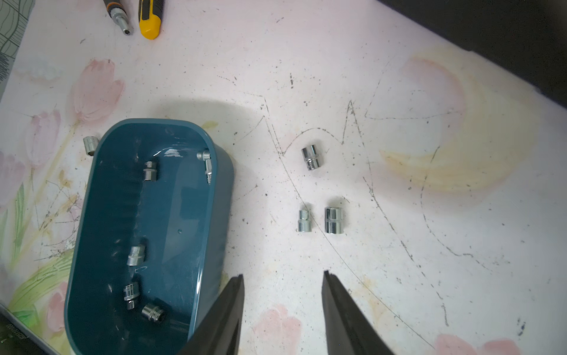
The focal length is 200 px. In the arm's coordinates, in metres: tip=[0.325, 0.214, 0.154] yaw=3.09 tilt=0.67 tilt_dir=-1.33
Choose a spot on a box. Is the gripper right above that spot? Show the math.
Box: pixel (171, 214)
Where the gripper would land: (307, 242)
Offset right in the image ~ -0.188 m
Offset up in the image ~ 0.027 m
Image right, in the arm's axes = (cos(yaw), sin(yaw)) = (cos(3.09), sin(3.09)) = (-0.999, 0.052)
Image up, in the arm's axes = (-sin(yaw), cos(yaw)) = (-0.052, -0.999)
Move = offset right * image right + offset up * image up = -0.188 * (-0.999, 0.052) + 0.027 * (-0.052, -0.999) = (0.186, -0.037) m
Target = tip + move = (0.325, 0.214) + (0.186, -0.037) = (0.511, 0.177) m
Distance to move = sqrt(0.186**2 + (-0.037)**2) = 0.190 m
Lined up (within 0.02 m)? 0.190 >= 0.02, so no
